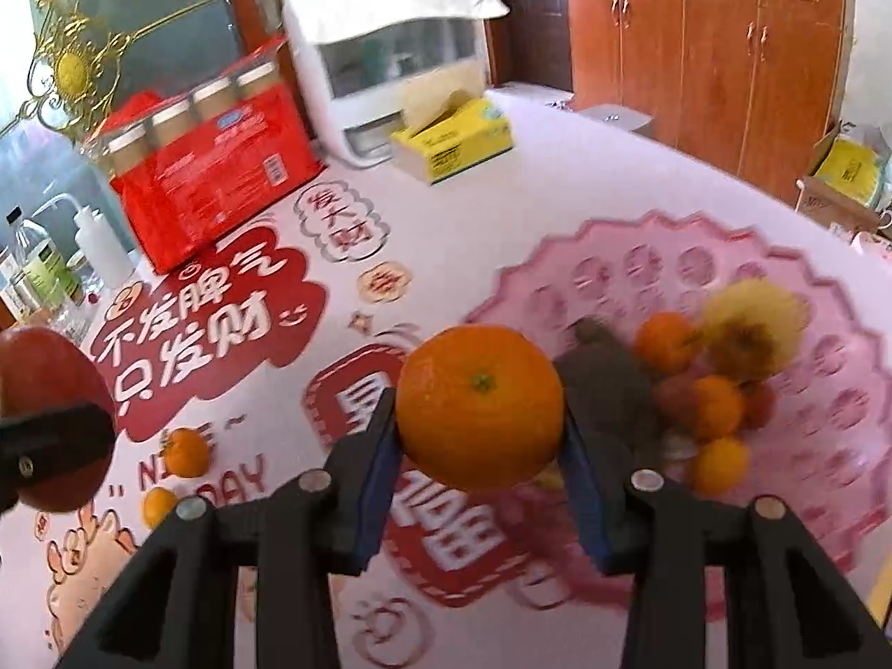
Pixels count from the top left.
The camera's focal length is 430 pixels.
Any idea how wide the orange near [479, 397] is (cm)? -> I'd put it at 4.0 cm.
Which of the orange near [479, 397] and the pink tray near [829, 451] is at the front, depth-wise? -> That's the orange.
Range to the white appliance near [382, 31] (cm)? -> Approximately 48.3 cm.
